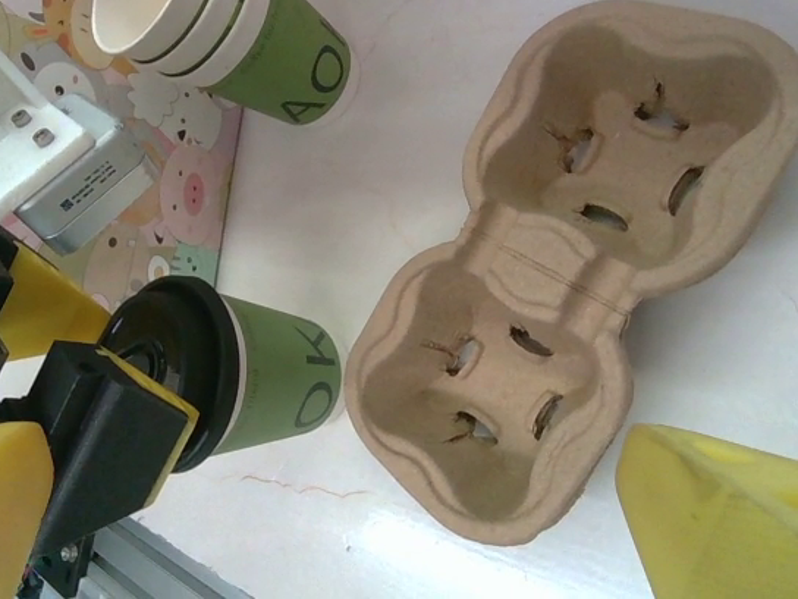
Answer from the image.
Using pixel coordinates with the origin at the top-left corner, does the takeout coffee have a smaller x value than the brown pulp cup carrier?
yes
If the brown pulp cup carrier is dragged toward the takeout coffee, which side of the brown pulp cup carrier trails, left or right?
right
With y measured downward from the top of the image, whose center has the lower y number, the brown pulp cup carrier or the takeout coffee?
the brown pulp cup carrier
